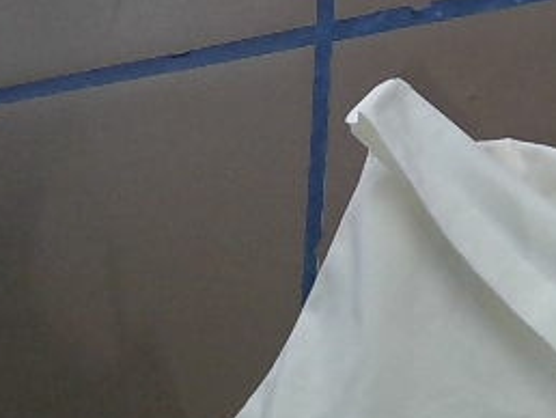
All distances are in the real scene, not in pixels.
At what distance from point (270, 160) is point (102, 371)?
0.146 metres

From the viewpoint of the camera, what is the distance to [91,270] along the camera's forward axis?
0.543m

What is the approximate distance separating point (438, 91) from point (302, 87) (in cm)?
7.7

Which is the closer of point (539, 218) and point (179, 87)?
point (539, 218)

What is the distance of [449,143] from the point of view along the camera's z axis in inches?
15.92

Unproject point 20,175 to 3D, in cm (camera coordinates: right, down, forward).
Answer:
(-14.8, -1.9, 59.6)

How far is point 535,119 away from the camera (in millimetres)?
386

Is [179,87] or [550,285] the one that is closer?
[550,285]

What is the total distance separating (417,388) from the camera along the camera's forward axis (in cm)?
39.2

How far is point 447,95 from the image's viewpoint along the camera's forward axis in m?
0.413

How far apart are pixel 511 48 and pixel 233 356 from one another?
19.0 centimetres

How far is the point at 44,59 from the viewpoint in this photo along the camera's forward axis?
0.602m

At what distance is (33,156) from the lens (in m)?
0.592

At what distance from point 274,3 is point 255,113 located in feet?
0.184

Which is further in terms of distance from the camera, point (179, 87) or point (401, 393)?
point (179, 87)

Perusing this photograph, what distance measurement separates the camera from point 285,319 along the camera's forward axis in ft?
1.483

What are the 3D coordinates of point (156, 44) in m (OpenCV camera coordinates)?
(-0.064, -0.088, 0.542)

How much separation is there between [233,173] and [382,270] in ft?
0.345

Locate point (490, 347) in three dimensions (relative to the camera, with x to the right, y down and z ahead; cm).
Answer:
(8.2, 5.4, 38.0)

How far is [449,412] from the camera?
38.2cm

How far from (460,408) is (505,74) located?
13.5 centimetres

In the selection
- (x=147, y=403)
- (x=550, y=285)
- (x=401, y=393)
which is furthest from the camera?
(x=147, y=403)

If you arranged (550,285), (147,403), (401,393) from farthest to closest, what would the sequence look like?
(147,403) > (401,393) > (550,285)
